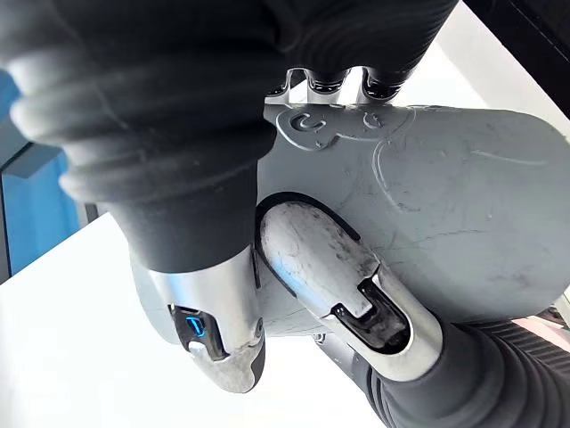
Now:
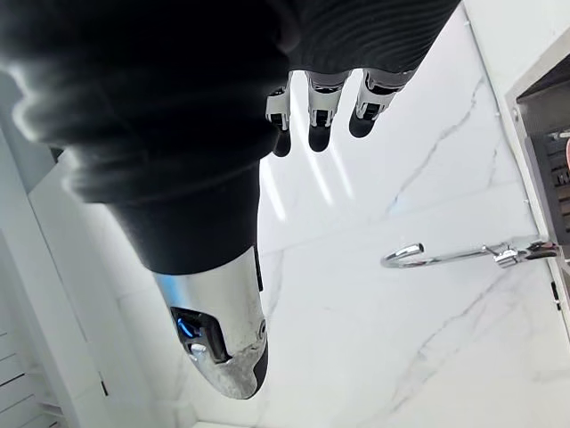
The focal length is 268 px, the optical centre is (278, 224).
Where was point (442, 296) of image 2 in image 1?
out of view
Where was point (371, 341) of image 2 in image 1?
out of view
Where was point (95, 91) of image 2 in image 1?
on the gripper
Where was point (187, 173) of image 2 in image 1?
on the gripper
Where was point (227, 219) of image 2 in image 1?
on the gripper
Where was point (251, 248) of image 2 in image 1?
on the gripper
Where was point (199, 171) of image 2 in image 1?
on the gripper
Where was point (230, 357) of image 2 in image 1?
on the gripper
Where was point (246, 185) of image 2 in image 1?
on the gripper
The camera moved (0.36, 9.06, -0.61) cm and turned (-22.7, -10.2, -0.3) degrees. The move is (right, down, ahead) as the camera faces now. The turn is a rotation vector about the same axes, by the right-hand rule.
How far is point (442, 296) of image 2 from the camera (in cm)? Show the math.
Same point in image 1: out of view, so can't triangulate
Depth ≈ 74.1 cm
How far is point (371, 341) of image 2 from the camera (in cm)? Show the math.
Same point in image 1: out of view, so can't triangulate
Depth ≈ 86.4 cm
